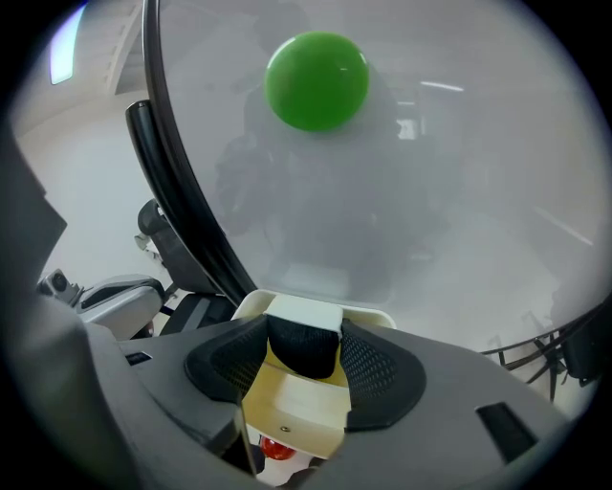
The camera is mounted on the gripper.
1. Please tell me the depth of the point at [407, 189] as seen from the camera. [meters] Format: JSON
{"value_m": 0.086}
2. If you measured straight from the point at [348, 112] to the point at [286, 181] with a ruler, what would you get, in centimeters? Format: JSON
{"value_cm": 6.6}
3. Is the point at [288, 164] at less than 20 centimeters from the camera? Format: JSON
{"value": true}
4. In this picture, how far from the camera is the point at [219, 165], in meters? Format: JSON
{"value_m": 0.116}
